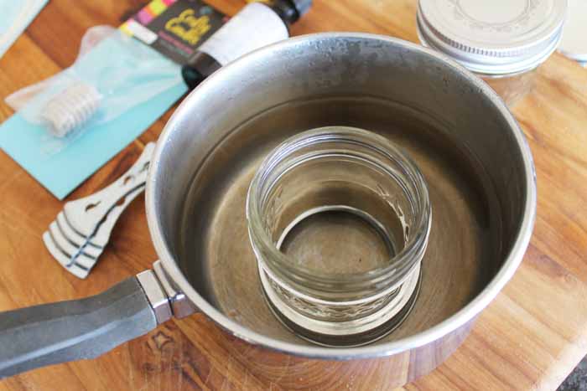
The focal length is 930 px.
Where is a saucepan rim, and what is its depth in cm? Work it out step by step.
Position in the image: (376, 347)
Edges: (148, 220), (534, 220)
Size in the image = 534 − 148 = 386 px
Physical size ≈ 14.3 cm
Depth = focal length × physical size ÷ size in the image = 930 × 14.3 ÷ 386 = 34.5 cm
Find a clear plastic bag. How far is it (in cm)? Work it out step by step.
Position in the image: (95, 86)
Edges: (26, 120), (160, 54)
Size in the image = √((160 − 26)² + (120 − 54)²) = 149 px
Physical size ≈ 8.0 cm
Depth = focal length × physical size ÷ size in the image = 930 × 8.0 ÷ 149 = 49.9 cm
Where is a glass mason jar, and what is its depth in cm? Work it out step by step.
Position in the image: (345, 200)
Edges: (332, 128), (347, 346)
Size in the image = √((347 − 332)² + (346 − 128)²) = 219 px
Physical size ≈ 10.0 cm
Depth = focal length × physical size ÷ size in the image = 930 × 10.0 ÷ 219 = 42.5 cm
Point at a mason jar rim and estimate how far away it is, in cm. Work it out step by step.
Position in the image: (324, 279)
Edges: (246, 212), (429, 218)
Size in the image = √((429 − 246)² + (218 − 212)²) = 183 px
Physical size ≈ 7.6 cm
Depth = focal length × physical size ÷ size in the image = 930 × 7.6 ÷ 183 = 38.6 cm
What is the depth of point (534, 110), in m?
0.469
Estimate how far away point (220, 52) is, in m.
0.471
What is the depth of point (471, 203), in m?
0.429
